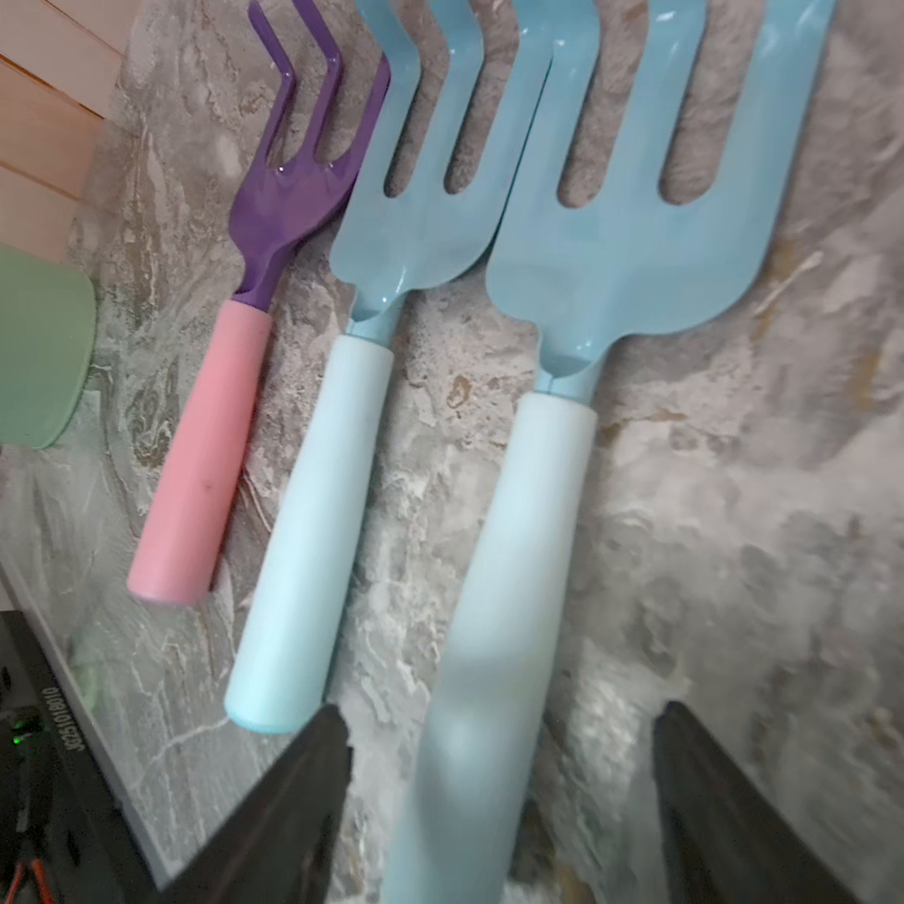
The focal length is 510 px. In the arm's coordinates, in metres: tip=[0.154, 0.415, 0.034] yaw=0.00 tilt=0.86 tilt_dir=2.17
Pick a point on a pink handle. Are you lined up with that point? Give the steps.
Pink handle: at (175, 560)
Spot straight below the gripper: (517, 729)
Offset right in the picture ≈ -0.135 m
Offset up in the picture ≈ 0.029 m
Picture right, in the arm's axes = (cos(yaw), sin(yaw)) = (cos(0.00), sin(0.00)) = (1.000, 0.000)
Picture up, in the arm's axes = (-sin(yaw), cos(yaw)) = (0.000, 1.000)
Move = offset right × picture right + offset up × picture up = -0.135 × (1.000, 0.000) + 0.029 × (0.000, 1.000) = (-0.135, 0.029) m
Goal = tip + move = (0.154, 0.415) + (-0.135, 0.029) = (0.019, 0.444) m
Distance to move = √((-0.135)² + 0.029²) = 0.138 m
Lined up (within 0.02 m)? 0.138 ≥ 0.02, so no
